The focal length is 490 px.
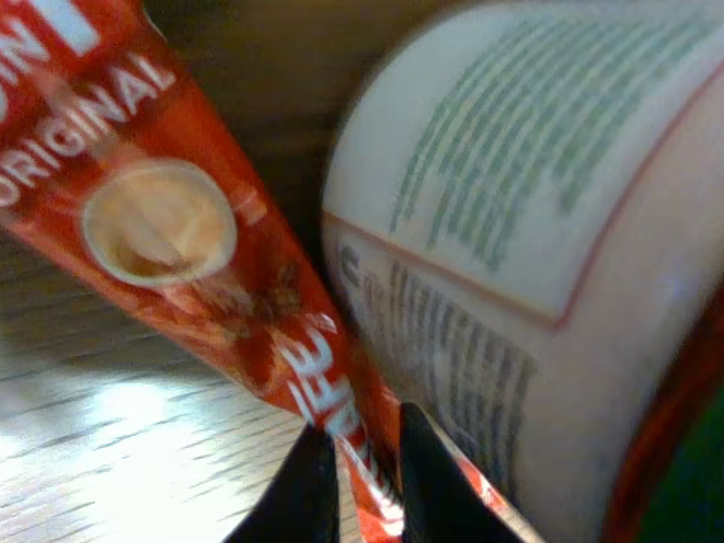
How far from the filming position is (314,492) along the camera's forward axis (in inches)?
2.47

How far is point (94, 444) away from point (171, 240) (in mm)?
43

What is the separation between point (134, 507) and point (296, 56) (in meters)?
0.089

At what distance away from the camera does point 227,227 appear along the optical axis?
7.1cm

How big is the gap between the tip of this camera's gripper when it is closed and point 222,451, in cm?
2.8

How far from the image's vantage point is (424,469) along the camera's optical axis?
2.69 inches

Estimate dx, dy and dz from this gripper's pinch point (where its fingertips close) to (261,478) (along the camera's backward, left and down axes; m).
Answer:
(-0.013, 0.021, 0.011)

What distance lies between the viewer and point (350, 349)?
83 mm

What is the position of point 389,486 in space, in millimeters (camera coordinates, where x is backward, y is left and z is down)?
(-95, -5, 42)

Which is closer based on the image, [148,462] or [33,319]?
[33,319]

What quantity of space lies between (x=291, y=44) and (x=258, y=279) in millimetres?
36

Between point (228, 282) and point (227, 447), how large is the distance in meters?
0.043

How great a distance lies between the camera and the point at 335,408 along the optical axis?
0.270 ft

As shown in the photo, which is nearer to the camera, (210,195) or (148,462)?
(210,195)

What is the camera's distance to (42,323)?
2.86 inches

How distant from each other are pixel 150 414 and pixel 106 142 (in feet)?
0.164

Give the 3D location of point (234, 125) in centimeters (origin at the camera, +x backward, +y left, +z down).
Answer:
(-7.4, 1.9, -2.2)

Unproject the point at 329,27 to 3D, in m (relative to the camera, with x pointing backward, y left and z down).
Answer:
(-0.073, 0.005, -0.037)

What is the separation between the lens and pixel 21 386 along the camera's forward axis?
0.075 m

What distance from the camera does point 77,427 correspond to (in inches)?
3.24

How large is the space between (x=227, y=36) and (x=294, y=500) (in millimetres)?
63

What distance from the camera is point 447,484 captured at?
0.064m
